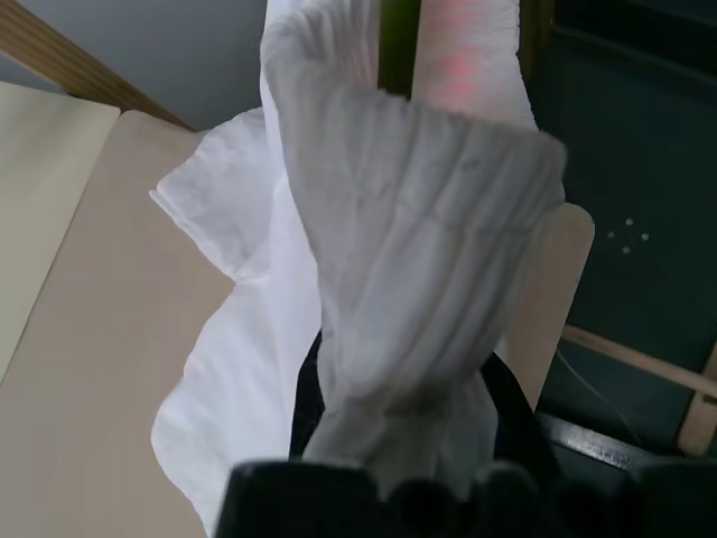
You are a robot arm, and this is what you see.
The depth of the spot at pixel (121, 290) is 0.371 m.
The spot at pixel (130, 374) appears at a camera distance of 0.340 m.
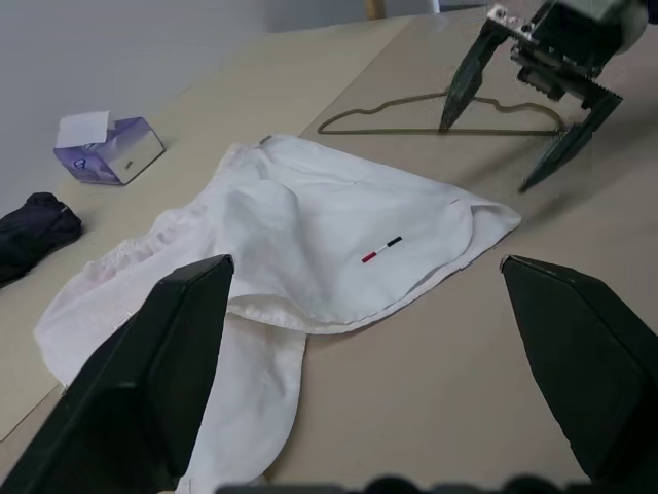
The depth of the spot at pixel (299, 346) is 0.281 m.
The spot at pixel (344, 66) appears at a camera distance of 0.656 m.
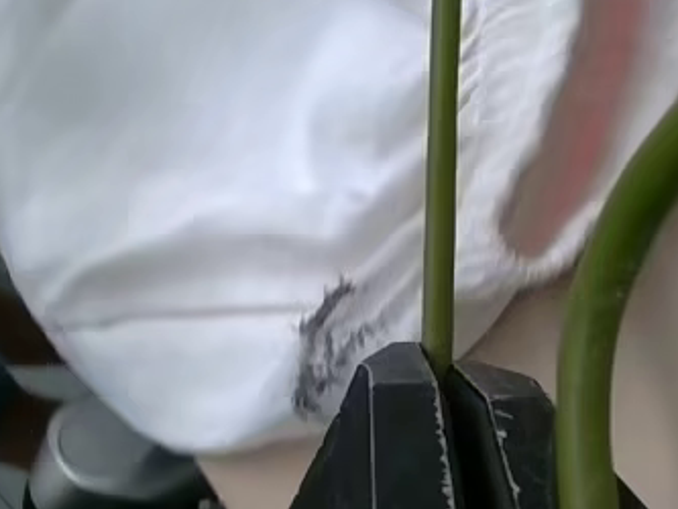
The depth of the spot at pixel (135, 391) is 0.236 m.
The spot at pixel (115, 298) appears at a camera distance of 0.242 m.
